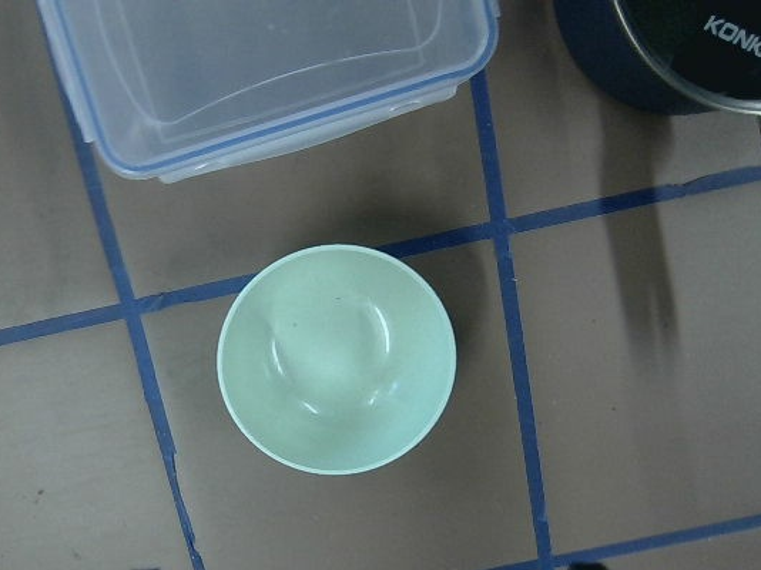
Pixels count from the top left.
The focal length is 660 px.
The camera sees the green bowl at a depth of 0.428 m.
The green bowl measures 0.136 m across.
